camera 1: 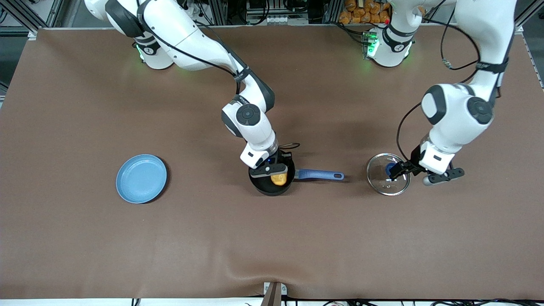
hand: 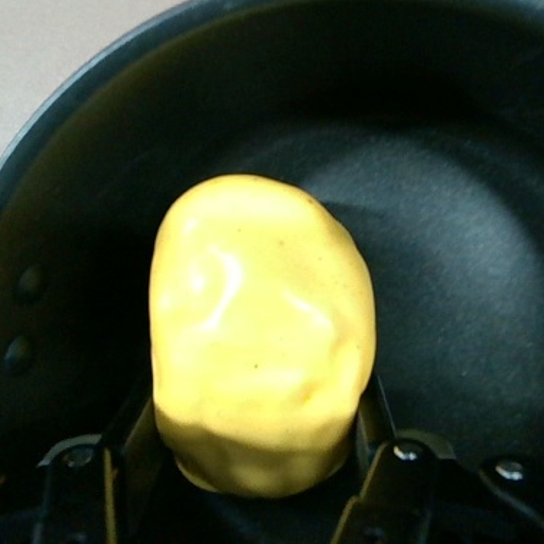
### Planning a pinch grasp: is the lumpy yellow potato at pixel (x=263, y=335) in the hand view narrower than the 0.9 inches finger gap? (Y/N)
N

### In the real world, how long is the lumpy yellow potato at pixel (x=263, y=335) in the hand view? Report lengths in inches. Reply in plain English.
3.2 inches, roughly.

